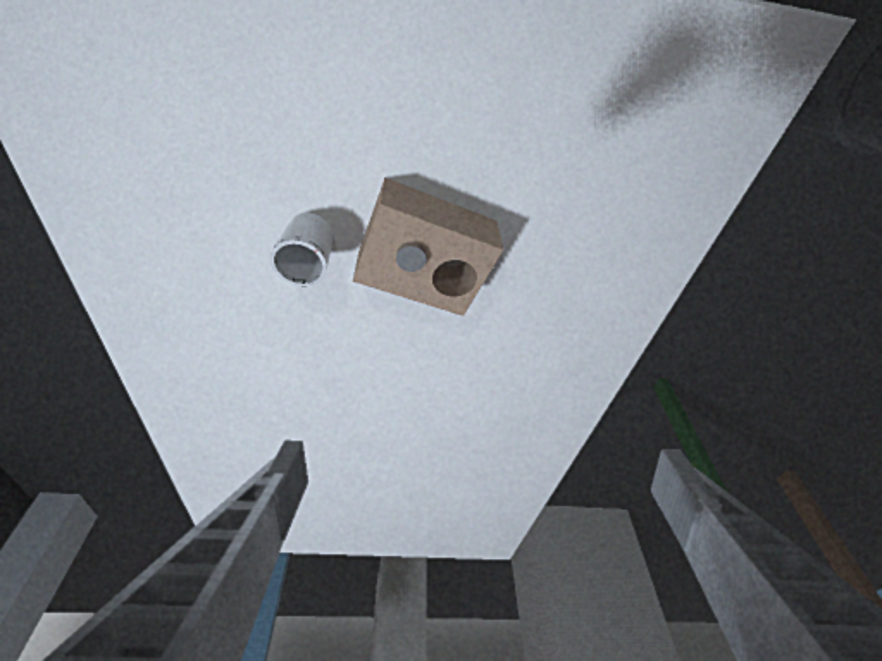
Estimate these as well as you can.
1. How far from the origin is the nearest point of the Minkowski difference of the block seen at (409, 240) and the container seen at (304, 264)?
~0.8 inches
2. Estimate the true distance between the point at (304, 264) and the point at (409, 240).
~3.5 inches
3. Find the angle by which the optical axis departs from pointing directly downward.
~42°
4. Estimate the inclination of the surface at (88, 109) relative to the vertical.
~90°
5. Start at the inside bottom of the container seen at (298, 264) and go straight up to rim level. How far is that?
~1.6 inches
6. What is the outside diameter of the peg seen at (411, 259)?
~0.8 inches
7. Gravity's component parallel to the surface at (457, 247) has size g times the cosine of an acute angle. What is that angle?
~90°
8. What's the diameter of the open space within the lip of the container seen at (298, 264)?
~1.3 inches
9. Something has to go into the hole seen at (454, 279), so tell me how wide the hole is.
~1.3 inches
